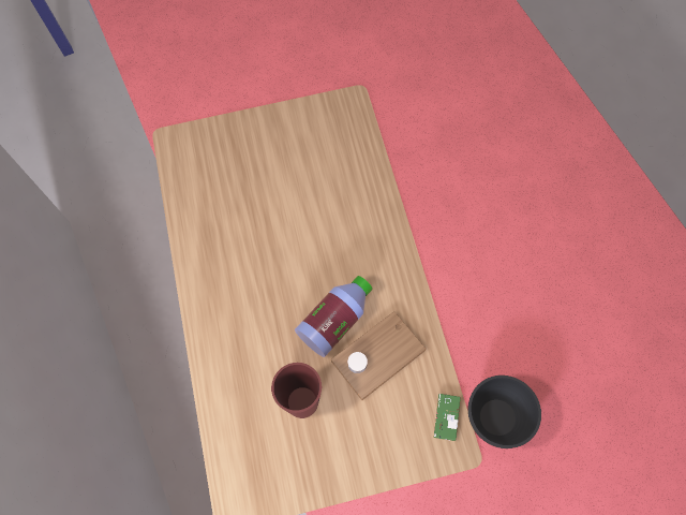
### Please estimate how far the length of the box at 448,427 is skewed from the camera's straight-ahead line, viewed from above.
about 13°

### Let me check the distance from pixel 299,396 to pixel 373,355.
about 12 cm

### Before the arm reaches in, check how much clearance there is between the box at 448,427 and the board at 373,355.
about 6 cm

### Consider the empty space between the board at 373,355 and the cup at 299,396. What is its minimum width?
about 4 cm

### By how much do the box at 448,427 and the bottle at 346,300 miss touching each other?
about 15 cm

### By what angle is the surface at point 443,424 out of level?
about 0°

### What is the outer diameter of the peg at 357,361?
about 3 cm

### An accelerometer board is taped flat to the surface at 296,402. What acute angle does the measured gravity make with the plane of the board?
about 89°

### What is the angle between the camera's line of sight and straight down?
about 23°

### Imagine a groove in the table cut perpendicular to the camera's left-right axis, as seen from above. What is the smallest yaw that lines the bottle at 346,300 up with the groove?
about 44°

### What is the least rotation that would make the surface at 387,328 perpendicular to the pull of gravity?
about 0°

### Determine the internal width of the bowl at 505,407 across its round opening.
about 9 cm

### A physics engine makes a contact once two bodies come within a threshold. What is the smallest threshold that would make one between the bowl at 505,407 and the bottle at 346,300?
about 19 cm

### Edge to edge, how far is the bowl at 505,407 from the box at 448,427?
about 2 cm

